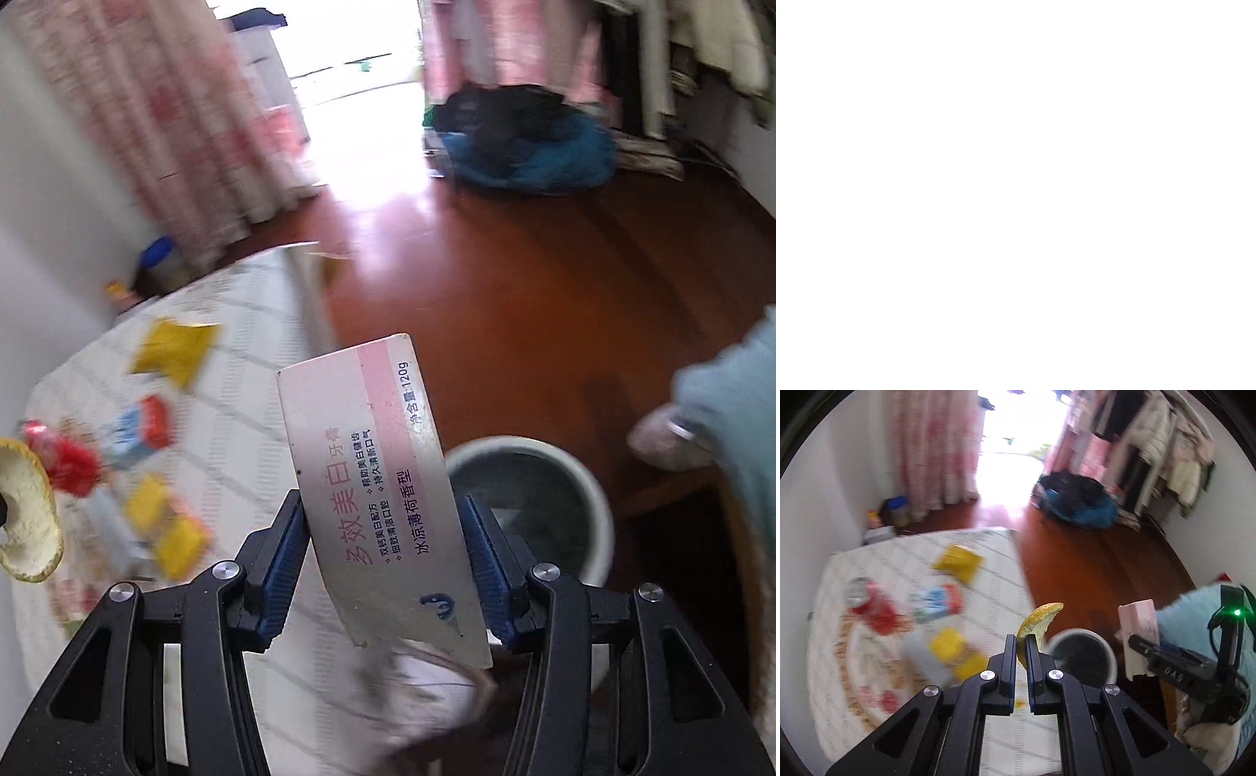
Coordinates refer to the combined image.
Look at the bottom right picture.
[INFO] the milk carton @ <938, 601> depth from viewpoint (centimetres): 29
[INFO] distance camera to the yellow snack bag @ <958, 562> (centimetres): 33
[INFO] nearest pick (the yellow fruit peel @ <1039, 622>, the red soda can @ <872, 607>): yellow fruit peel
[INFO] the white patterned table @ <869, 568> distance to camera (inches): 13
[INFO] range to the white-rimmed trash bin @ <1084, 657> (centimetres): 60
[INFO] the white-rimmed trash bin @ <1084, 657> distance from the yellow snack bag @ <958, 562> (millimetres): 529
